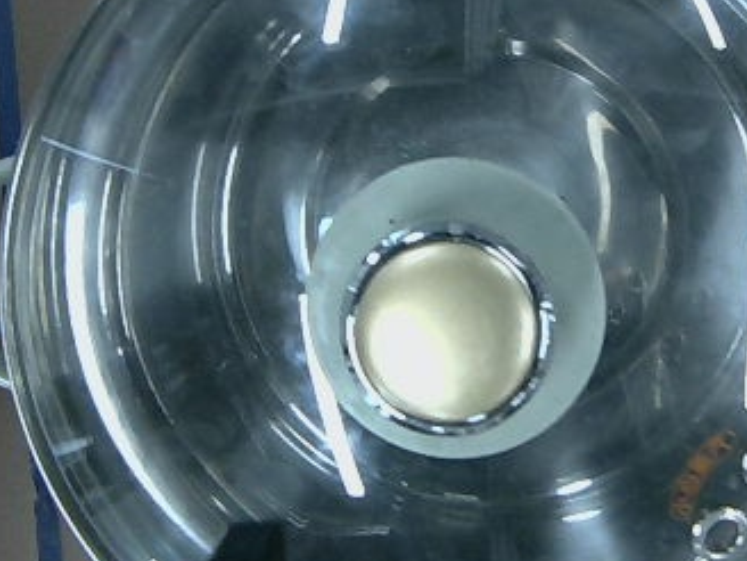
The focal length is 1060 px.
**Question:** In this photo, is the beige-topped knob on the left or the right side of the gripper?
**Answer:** Left

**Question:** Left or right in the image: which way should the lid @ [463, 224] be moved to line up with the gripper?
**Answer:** Right

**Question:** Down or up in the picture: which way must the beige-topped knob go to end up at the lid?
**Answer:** Up

